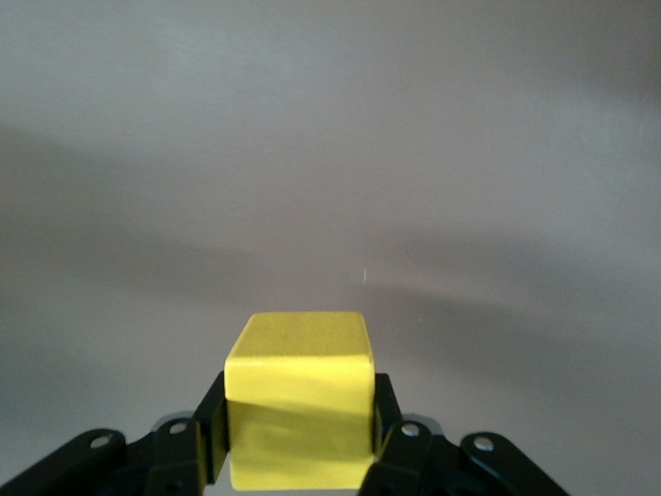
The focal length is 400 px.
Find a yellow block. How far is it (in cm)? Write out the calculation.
Location: (300, 367)
Endpoints: (228, 401), (373, 399)
Apparent span = sqrt((373 - 228)^2 + (401 - 399)^2) = 145 px
Actual span: about 5.1 cm
Distance = focal length * actual span / apparent span = 400 * 5.1 / 145 = 14.1 cm
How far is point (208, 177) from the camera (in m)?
0.329
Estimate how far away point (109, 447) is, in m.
0.107
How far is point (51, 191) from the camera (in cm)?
34.6
